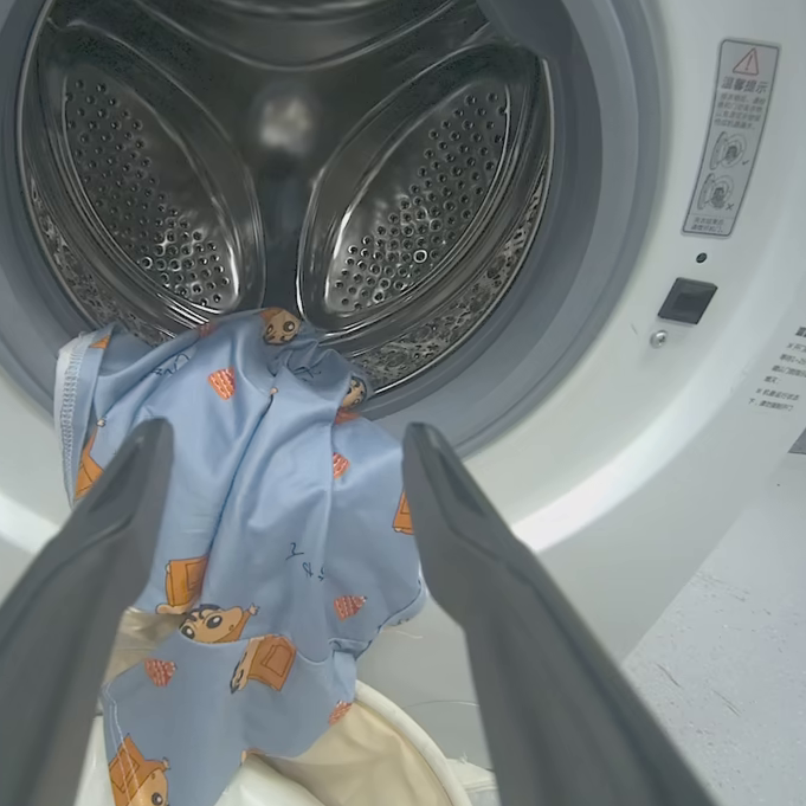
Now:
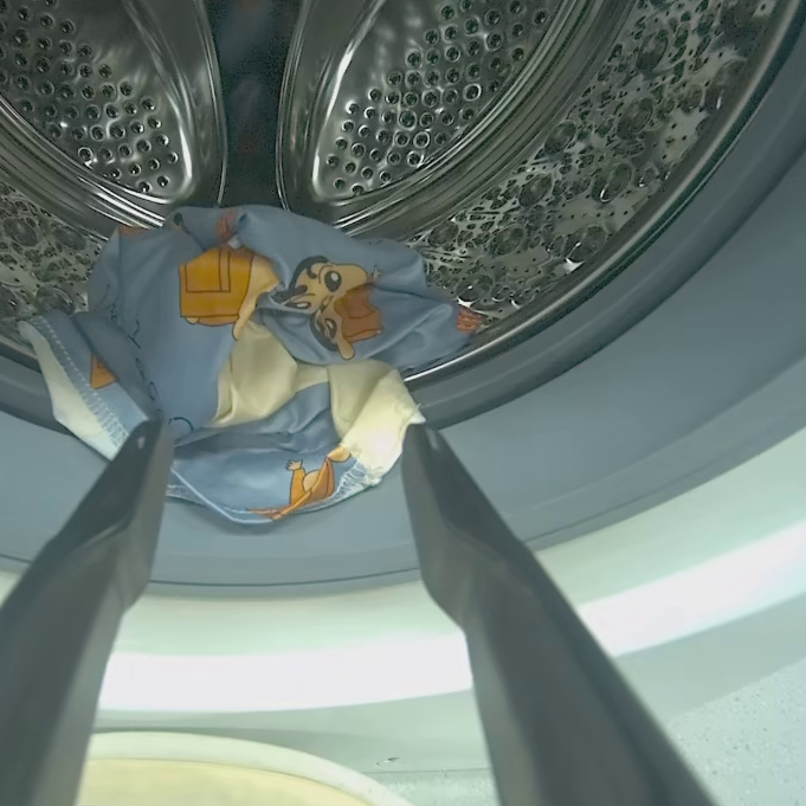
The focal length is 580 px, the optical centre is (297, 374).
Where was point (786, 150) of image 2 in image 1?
[545, 242]
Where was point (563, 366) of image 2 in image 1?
[461, 369]
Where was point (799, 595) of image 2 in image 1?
[626, 512]
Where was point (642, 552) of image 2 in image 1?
[525, 490]
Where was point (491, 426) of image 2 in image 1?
[423, 410]
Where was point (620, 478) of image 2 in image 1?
[484, 416]
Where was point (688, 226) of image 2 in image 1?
[515, 287]
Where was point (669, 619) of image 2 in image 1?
[551, 541]
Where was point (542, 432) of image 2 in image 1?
[449, 405]
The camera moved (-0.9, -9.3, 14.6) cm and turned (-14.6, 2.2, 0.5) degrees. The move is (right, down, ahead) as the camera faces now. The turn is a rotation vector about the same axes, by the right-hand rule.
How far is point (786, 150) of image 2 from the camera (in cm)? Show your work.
Match in image 1: (545, 242)
Lens distortion: too large to triangulate
Depth ≈ 15.3 cm
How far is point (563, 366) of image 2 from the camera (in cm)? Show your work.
Match in image 1: (461, 369)
Lens distortion: small
Without the rotation = (461, 369) rotated by (14.6, -2.2, -0.5) degrees = (442, 217)
Parallax in y = 217 − 366 = -149 px
Pixels from centre = 217 − 374 = -157 px
Depth = (focal length × move down − pixels from centre × move ahead) ÷ parallax = (580 × (-9.3) − (-157) × 14.6) ÷ (-149) = (-5394 − (-2292.2)) ÷ (-149) = -3101.8 ÷ (-149) = 20.8 cm
